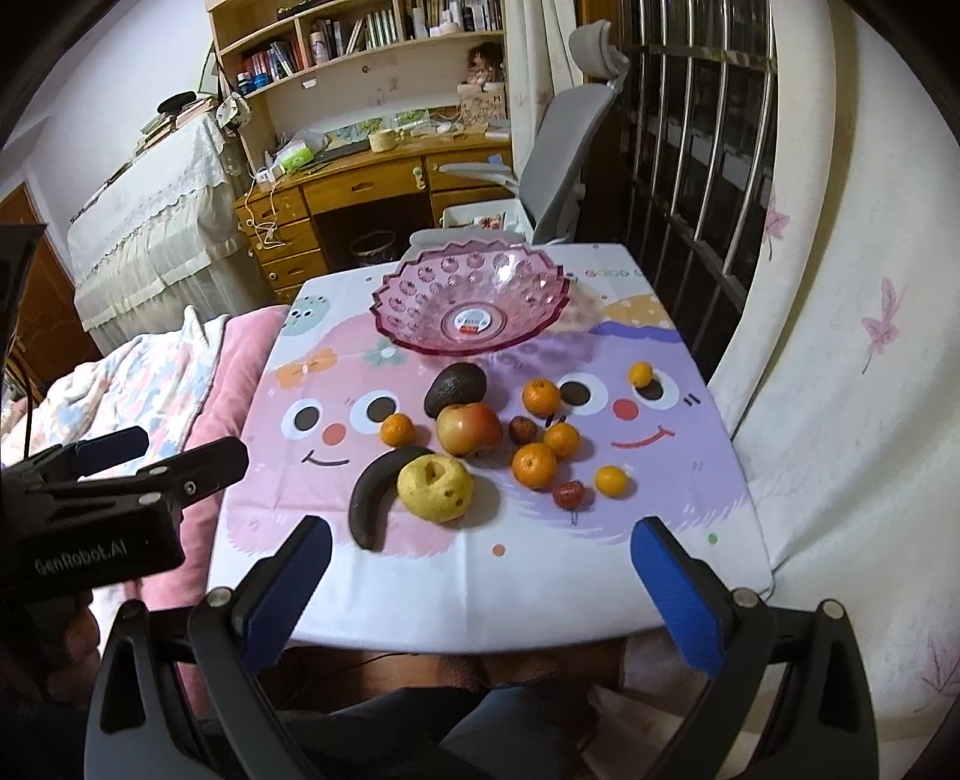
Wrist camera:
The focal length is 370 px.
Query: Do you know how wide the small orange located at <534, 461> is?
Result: 4.5 centimeters.
